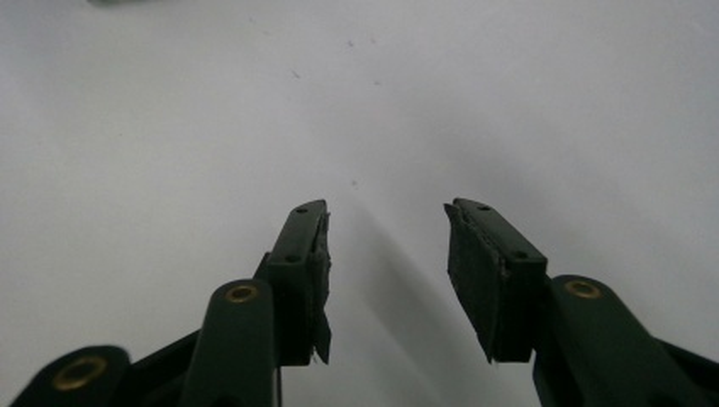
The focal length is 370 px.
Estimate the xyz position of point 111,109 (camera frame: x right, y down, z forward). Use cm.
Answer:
(-10.3, -3.9, 15.1)

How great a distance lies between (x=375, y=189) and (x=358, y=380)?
0.225 ft

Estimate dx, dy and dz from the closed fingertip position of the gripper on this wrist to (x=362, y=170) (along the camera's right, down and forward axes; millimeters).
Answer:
(-8, -19, 32)

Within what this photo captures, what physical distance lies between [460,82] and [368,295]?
0.094 m

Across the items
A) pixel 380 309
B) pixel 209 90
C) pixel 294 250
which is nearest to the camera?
pixel 294 250

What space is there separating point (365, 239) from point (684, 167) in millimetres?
127

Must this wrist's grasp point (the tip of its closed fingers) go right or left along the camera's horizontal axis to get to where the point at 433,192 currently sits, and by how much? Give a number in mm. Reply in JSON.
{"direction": "right", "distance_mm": 20}

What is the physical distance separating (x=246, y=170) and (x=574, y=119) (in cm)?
13.2

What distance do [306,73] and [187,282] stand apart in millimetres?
95

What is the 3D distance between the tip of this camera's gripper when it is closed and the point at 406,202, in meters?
0.031

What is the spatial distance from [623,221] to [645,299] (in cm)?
2.9

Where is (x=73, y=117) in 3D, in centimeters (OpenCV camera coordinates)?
(-11.7, -3.5, 15.1)

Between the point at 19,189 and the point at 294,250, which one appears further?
the point at 19,189

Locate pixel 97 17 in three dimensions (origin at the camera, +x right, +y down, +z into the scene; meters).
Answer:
(-0.115, -0.082, 0.161)

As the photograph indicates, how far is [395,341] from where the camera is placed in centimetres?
12.9

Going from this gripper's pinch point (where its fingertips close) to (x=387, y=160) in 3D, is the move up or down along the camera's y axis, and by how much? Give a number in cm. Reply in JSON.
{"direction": "up", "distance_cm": 2.3}

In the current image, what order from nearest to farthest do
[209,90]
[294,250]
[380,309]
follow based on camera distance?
[294,250], [380,309], [209,90]

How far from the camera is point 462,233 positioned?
3.41 inches

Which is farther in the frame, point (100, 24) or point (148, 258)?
point (100, 24)

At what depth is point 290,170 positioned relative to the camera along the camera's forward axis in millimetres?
144

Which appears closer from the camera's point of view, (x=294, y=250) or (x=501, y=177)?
(x=294, y=250)

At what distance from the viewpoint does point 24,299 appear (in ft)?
0.437

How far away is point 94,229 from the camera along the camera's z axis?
0.139 meters

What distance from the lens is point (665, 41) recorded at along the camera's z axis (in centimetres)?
15.6

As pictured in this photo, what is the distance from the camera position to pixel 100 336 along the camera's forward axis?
130 millimetres

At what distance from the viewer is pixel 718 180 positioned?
0.462ft

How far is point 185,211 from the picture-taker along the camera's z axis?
5.54 inches
